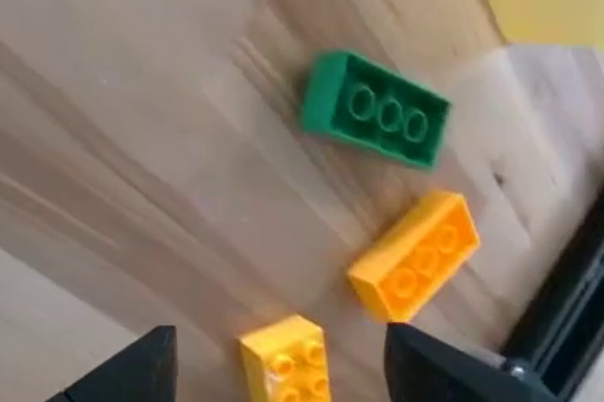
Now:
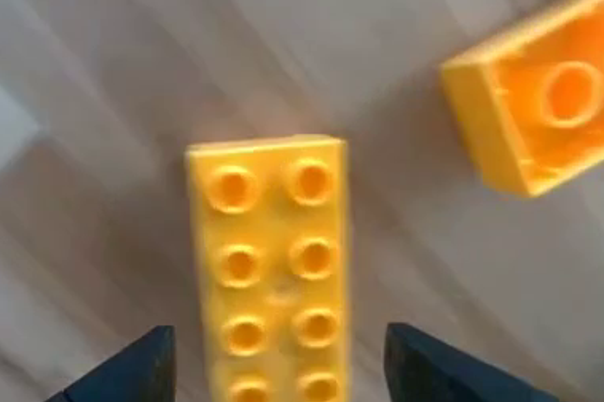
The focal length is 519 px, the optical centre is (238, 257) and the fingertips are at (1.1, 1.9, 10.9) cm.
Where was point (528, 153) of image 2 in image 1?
[392, 309]
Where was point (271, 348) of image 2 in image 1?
out of view
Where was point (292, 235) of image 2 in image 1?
[311, 378]
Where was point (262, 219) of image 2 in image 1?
[296, 374]
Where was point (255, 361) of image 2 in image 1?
out of view
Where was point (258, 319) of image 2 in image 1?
out of view
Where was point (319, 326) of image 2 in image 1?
out of view
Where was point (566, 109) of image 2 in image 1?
[404, 288]
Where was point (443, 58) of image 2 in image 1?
[345, 265]
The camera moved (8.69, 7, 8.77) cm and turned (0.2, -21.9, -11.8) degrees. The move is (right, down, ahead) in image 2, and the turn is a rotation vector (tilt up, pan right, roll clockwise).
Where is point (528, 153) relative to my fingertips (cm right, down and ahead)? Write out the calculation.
In image 1: (392, 309)
Lens distortion: small
Without the rotation = (392, 309) rotated by (-0.2, 21.9, 11.8) degrees = (629, 383)
Shift in y = 383 − 153 = 230 px
Pixels from centre = 383 − 257 = 126 px
Depth = (focal length × move down − pixels from centre × move ahead) / shift = (519 × 7 − 126 × 8.77) / 230 = (3633 − 1105.02) / 230 = 2527.98 / 230 = 11.0 cm
Right of the camera = (x − centre x) × depth / focal length = (528 − 238) × 11.0 / 519 = 6.1 cm
Down from the camera = (y − centre y) × depth / focal length = (153 − 257) × 11.0 / 519 = -2.2 cm
From the fingertips = (right, down, depth) − fingertips = (6.1, -2.2, 11.0) − (1.1, 1.9, 10.9) = (5.0, -4.1, 0.1) cm
Between the fingers? no
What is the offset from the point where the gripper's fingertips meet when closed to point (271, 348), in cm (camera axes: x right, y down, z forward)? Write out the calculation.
In image 1: out of view, so can't triangulate
Estimated depth ≈ 11.2 cm
Right of the camera = (x − centre x) × depth / focal length = (271 − 238) × 11.2 / 519 = 0.7 cm
Down from the camera = (y − centre y) × depth / focal length = (348 − 257) × 11.2 / 519 = 2.0 cm
From the fingertips = (right, down, depth) − fingertips = (0.7, 2.0, 11.2) − (1.1, 1.9, 10.9) = (-0.4, 0.1, 0.3) cm
Between the fingers? yes
